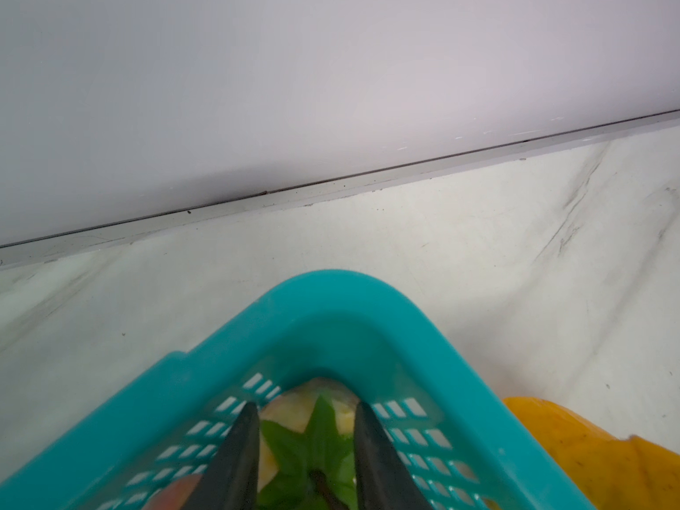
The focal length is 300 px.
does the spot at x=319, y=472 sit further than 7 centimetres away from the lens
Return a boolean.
True
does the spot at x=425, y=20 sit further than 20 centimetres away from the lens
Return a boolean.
False
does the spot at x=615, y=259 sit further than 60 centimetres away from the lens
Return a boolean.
False
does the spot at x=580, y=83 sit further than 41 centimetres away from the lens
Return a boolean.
False
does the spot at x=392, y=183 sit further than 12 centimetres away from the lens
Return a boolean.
True
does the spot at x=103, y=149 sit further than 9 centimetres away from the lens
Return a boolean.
True
